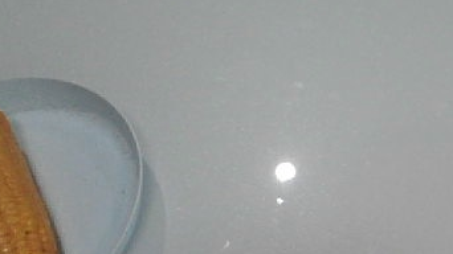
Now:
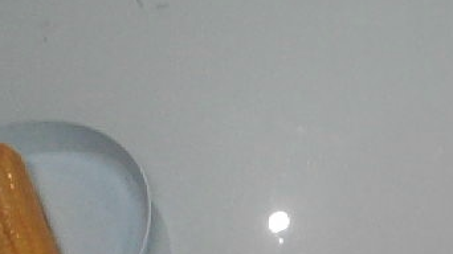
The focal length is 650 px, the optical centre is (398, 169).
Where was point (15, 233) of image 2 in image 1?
[1, 194]
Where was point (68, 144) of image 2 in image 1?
[55, 102]
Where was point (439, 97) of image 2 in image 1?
[441, 49]
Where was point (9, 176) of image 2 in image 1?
out of view
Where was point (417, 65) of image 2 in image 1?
[419, 16]
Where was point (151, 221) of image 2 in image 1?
[144, 181]
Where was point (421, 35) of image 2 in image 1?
out of view
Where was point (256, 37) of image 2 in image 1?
out of view
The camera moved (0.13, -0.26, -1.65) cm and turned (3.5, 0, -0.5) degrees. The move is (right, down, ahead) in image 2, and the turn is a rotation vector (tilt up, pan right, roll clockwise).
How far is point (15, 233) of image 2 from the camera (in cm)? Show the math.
Same point in image 1: (1, 194)
Lens distortion: too large to triangulate
Estimated depth ≈ 37.0 cm
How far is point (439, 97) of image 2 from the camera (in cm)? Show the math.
Same point in image 1: (441, 49)
Lens distortion: small
Corrected for the turn = (441, 49) rotated by (-3.5, 0, 0.5) degrees = (441, 90)
Parallax in y = 90 - 97 = -7 px, too small to triangulate
Estimated depth ≈ 46.7 cm
